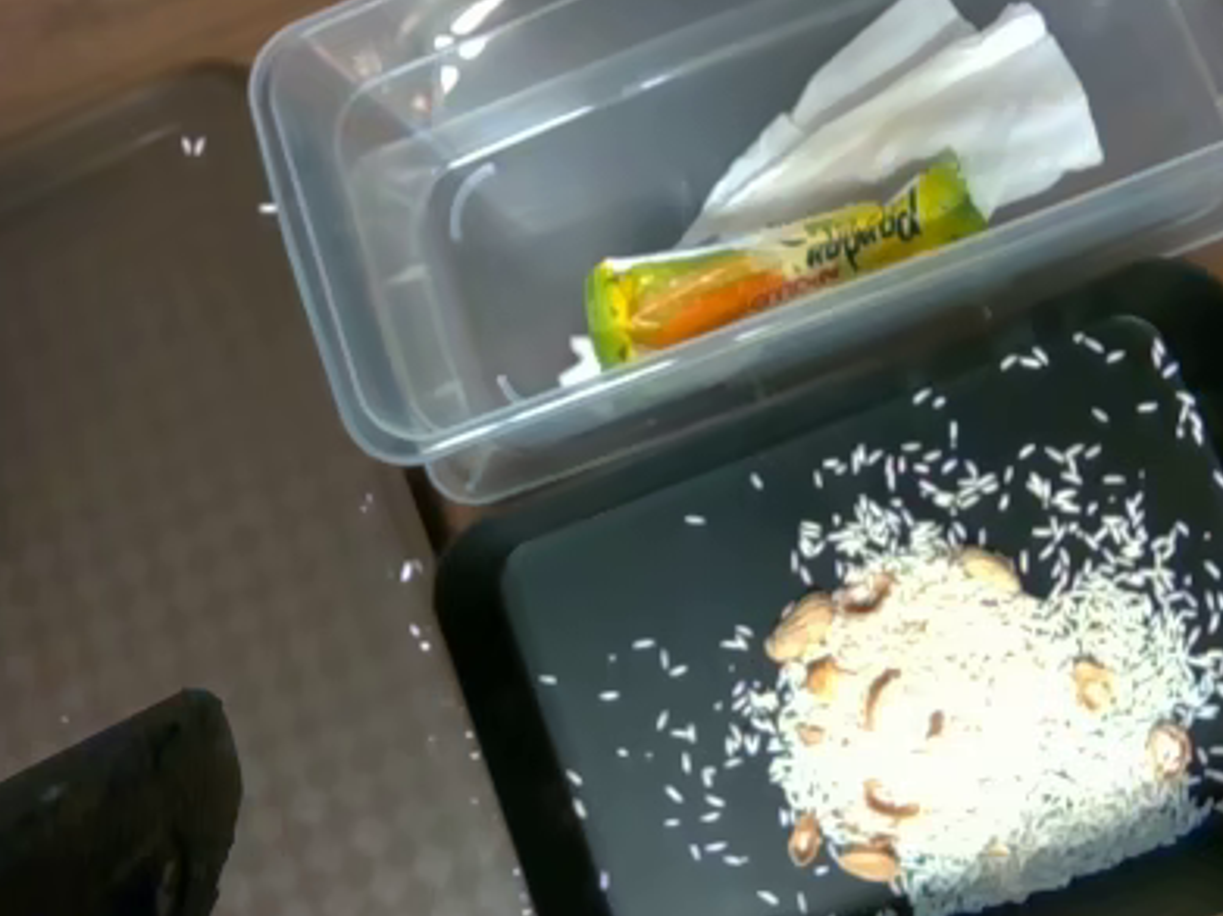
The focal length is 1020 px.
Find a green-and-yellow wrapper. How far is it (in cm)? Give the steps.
Location: (664, 295)
Endpoints: (588, 320), (968, 193)
Apparent size = sqrt((968 - 588)**2 + (320 - 193)**2) = 401 px
Real size ~ 13.2 cm
Depth = focal length * real size / apparent size = 1020 * 13.2 / 401 = 33.6 cm
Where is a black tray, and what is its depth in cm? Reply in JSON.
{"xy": [589, 573], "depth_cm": 35.6}
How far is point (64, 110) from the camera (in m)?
0.403
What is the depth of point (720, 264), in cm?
32.9
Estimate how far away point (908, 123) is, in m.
0.339
